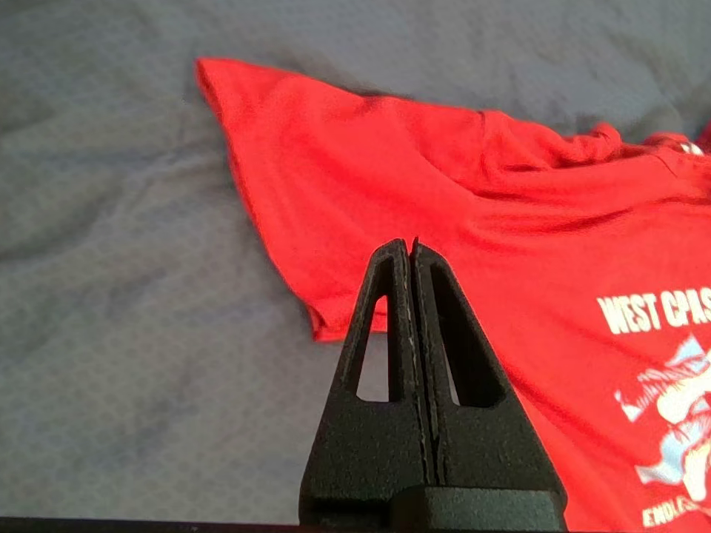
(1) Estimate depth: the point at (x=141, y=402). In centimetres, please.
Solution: 21.8
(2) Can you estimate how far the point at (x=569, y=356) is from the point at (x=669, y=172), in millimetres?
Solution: 149
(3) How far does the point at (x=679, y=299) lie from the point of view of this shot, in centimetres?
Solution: 35.2
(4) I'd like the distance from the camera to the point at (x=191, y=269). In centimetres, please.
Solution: 22.8
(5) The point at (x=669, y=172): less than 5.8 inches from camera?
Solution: no
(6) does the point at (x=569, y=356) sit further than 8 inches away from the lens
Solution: yes
